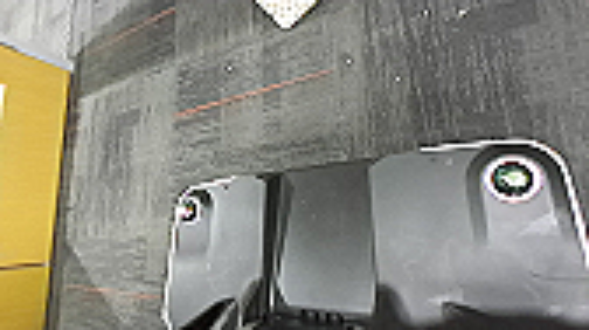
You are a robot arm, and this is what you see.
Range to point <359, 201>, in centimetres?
49.1cm
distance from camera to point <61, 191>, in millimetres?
1433mm
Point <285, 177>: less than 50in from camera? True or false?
true
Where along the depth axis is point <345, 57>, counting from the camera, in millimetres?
812mm
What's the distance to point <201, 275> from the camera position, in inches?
23.0in
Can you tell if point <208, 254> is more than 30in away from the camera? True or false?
false
